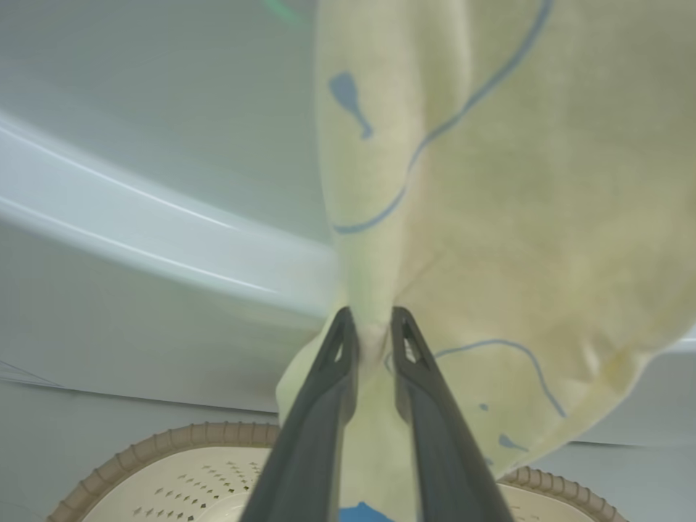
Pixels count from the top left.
The depth of the spot at [662, 490] is 11.2 in.
The spot at [628, 501] appears at a camera distance of 10.9 in.
The camera sees the spot at [626, 476] at a depth of 11.3 in.
From where the picture was taken, the spot at [694, 460] is about 11.9 in away.
Measured in 3D, the distance from the spot at [662, 490] to the spot at [626, 476] is 1.4 in.
